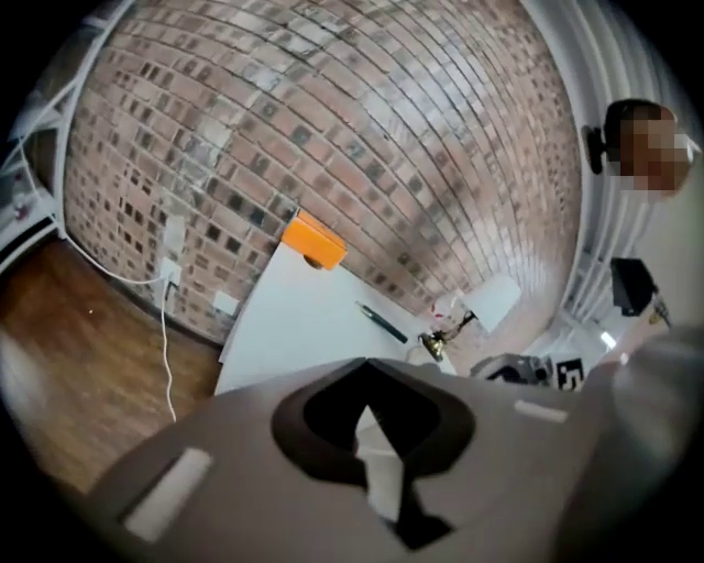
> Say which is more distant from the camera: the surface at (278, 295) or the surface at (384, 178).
surface at (384, 178)
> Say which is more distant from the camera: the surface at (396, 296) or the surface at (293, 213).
surface at (396, 296)
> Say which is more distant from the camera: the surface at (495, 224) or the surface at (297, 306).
surface at (495, 224)
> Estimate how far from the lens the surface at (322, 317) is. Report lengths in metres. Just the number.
0.291
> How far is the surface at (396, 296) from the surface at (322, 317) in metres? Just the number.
0.459
